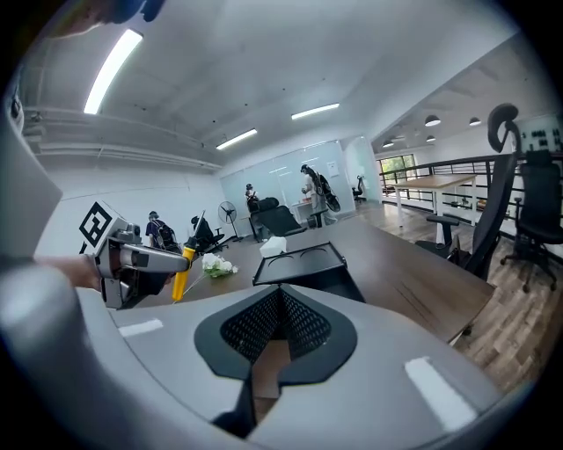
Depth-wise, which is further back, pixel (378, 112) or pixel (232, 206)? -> pixel (232, 206)
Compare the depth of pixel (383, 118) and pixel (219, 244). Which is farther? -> pixel (219, 244)
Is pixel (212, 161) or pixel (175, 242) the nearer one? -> pixel (175, 242)
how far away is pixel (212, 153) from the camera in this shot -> 4.11m
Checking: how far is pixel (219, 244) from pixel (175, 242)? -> 1.91m
